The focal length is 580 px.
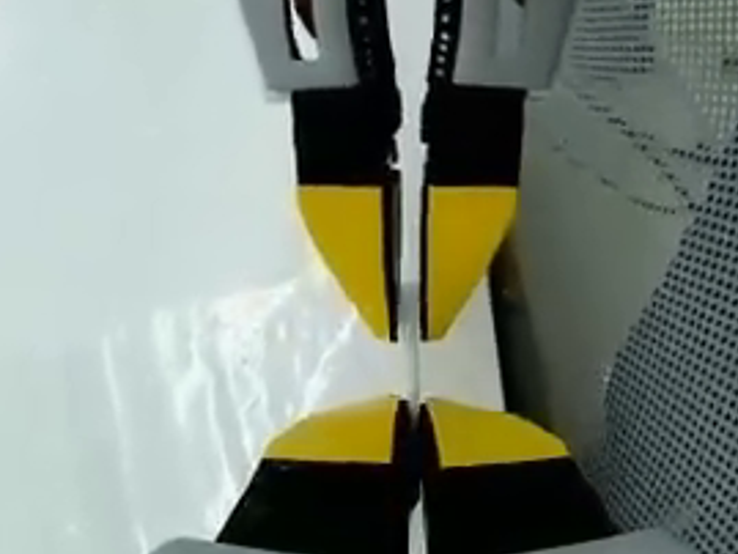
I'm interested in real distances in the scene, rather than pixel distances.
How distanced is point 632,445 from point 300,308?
148mm

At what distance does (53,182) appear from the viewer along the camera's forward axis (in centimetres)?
32.8

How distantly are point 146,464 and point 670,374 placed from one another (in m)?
0.209

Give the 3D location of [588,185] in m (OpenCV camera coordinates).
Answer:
(0.092, -0.036, 0.230)

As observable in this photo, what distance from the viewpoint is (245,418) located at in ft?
0.773

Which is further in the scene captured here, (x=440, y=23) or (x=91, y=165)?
(x=91, y=165)

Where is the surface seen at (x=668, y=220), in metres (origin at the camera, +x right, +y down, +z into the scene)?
(0.107, -0.016, 0.190)

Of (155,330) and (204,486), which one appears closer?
(204,486)

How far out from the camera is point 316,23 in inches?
4.58

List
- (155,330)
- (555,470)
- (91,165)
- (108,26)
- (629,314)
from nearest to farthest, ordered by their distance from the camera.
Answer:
(555,470) → (629,314) → (155,330) → (91,165) → (108,26)

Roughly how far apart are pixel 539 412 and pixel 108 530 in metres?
0.187

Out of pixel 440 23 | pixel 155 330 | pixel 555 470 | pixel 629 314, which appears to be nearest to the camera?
pixel 555 470

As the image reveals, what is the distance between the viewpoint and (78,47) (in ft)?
1.332

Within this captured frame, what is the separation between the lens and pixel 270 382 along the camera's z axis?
0.793 feet

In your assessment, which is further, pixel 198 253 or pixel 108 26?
pixel 108 26

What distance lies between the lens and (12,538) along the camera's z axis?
21.9cm

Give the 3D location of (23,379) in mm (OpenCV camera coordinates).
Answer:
(-177, 64, 262)

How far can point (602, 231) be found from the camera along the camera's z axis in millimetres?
222

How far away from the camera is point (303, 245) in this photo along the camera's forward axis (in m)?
0.272

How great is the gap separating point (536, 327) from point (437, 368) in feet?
0.153

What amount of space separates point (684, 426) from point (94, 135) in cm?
35.9

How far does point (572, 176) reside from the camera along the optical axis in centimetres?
23.8

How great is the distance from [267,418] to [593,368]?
0.130m
